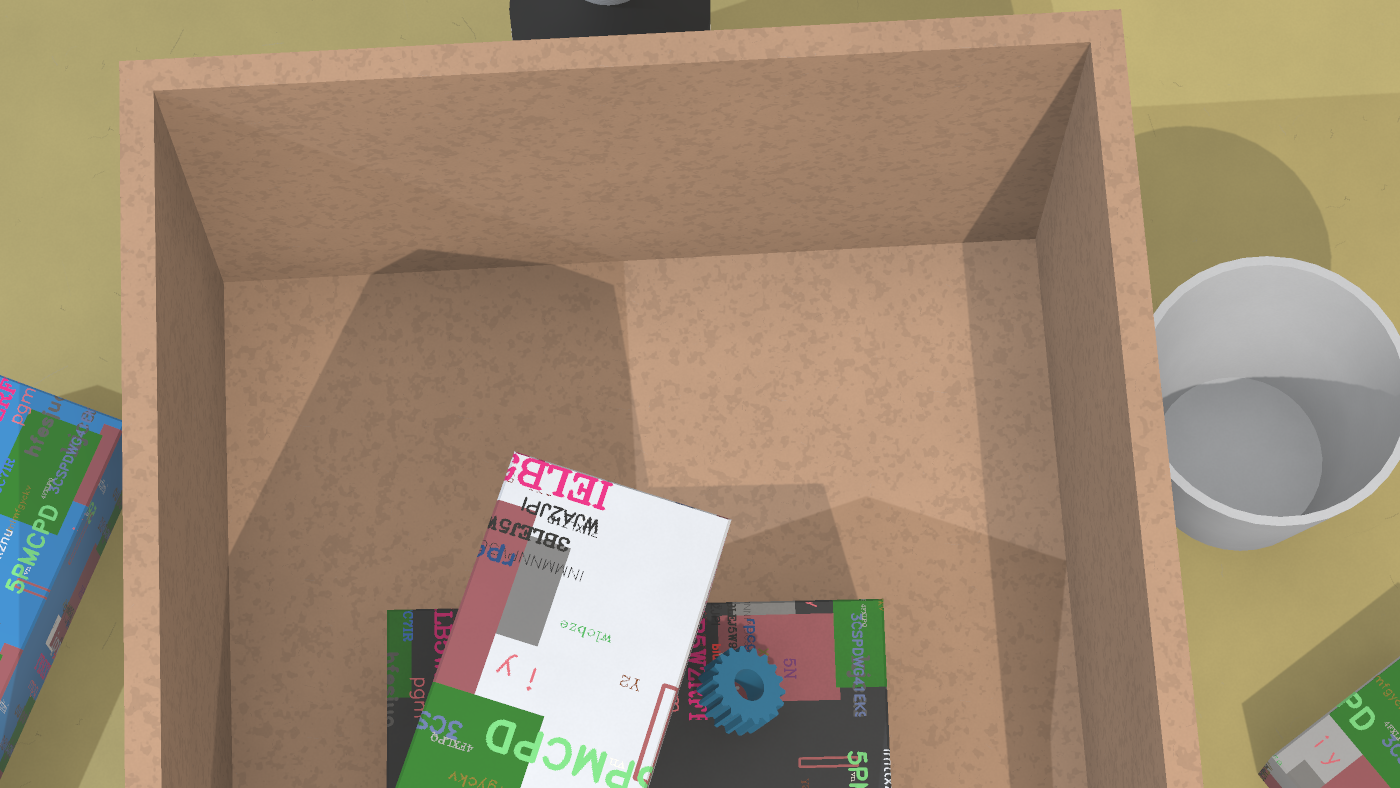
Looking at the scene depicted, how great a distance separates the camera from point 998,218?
1170 mm

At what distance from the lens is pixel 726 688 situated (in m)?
1.056

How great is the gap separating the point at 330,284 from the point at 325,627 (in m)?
0.121

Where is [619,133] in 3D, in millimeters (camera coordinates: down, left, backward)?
(-81, 25, -1079)

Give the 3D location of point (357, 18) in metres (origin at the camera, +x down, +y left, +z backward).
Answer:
(-0.133, 0.121, -1.219)

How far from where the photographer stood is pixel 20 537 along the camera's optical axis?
111.6cm

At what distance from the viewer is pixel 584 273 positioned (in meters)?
1.186

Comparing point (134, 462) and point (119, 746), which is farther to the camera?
point (119, 746)

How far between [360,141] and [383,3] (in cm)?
16.0

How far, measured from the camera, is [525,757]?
98.6cm

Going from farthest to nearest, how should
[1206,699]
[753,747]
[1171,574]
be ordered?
[1206,699], [753,747], [1171,574]

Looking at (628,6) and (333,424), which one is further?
(333,424)

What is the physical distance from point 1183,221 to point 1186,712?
27.4 centimetres

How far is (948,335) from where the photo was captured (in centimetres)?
118.0

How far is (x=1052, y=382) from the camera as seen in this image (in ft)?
3.827

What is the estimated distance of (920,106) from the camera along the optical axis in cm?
107.3

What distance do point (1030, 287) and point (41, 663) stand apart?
1.169ft
